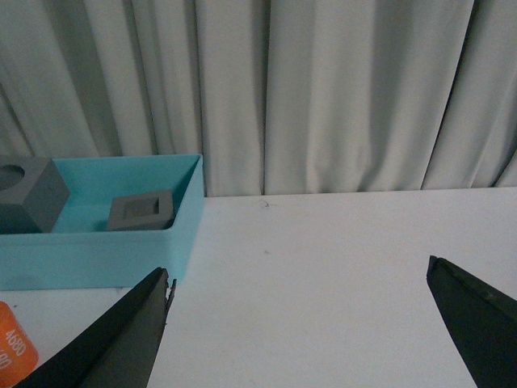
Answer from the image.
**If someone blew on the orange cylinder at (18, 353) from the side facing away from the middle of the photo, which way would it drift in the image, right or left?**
Right

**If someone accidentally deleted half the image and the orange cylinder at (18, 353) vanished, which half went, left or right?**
Left

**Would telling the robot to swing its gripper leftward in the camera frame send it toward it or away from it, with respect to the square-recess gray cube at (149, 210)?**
Toward it

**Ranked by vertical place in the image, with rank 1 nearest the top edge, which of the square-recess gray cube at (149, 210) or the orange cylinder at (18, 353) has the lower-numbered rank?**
The square-recess gray cube

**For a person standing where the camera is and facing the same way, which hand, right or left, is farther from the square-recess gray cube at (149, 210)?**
Right

